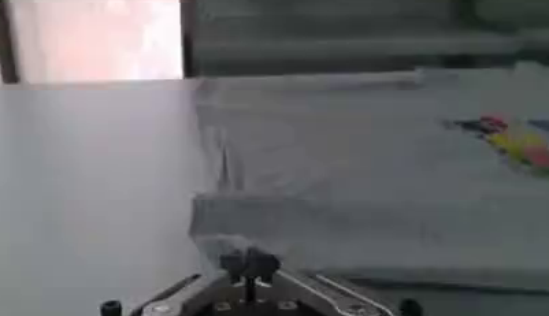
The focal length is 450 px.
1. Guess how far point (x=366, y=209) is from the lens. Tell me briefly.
13.3 inches, roughly.
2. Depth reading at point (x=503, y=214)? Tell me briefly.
About 14.0 inches.
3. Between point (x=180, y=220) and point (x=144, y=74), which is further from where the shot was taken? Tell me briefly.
The more distant is point (x=144, y=74).
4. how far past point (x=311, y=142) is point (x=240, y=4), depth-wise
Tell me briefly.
Point (x=240, y=4) is farther by 39.3 inches.
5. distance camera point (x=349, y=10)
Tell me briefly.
It's about 60.8 inches away.
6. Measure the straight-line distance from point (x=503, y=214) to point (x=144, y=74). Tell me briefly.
It's about 60.7 inches.
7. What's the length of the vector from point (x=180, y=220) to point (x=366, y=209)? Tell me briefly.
It's about 5.3 inches.
